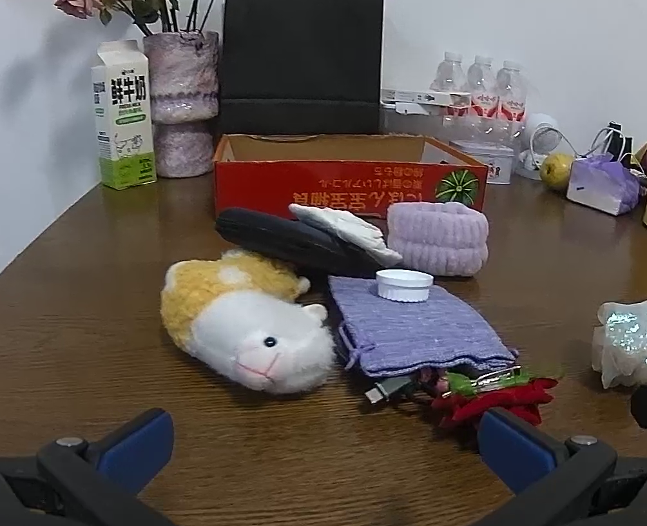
Range to the brown wooden tabletop at <39, 315>? A rough figure will do.
=> 34 centimeters
i need the depth for the long dark case at <290, 245>
A rough figure will do.
=> 33 centimeters
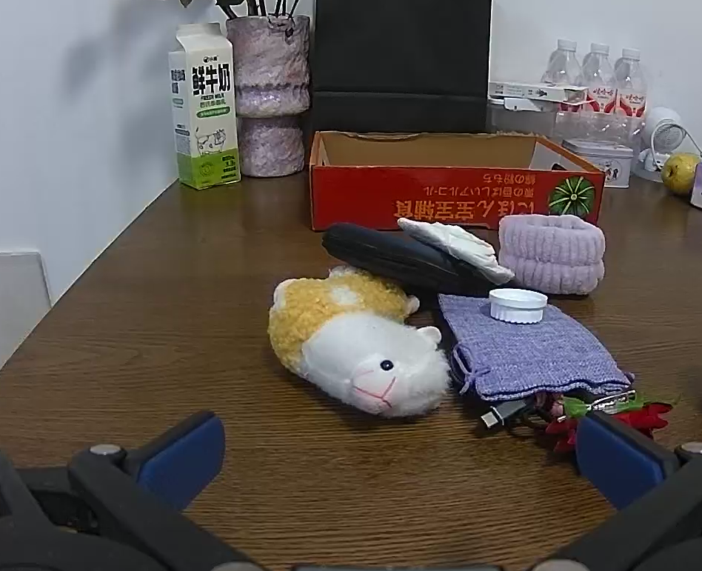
Range to the toy at <355, 345>? A rough figure will do.
=> 29 centimeters
i need the depth for the box at <448, 190>
A rough figure will do.
=> 57 centimeters
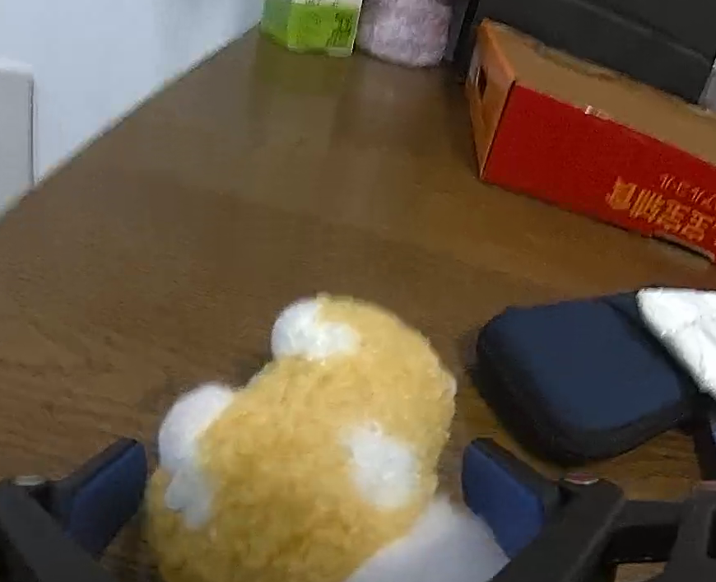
Range to the surface at <380, 287>? A rough figure will do.
=> 27 centimeters
i need the depth for the fuzzy yellow-and-white plush toy at <301, 457>
A rough figure will do.
=> 11 centimeters
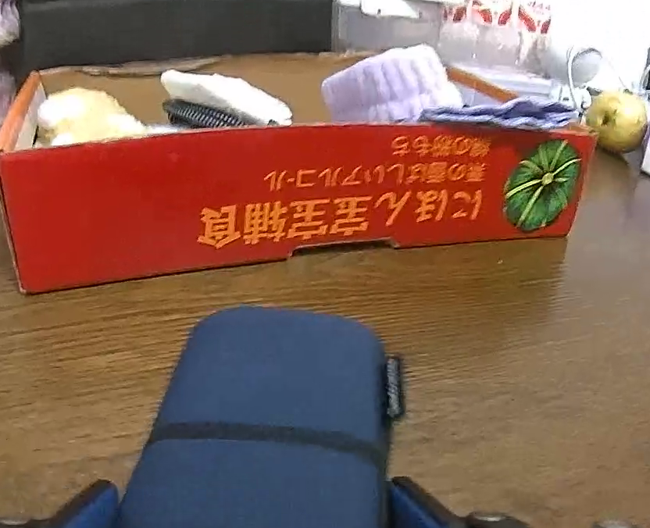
Range to the surface at <81, 479>? A rough figure will do.
=> 16 centimeters
i need the depth for the surface at <136, 396>
A rough figure will do.
=> 20 centimeters
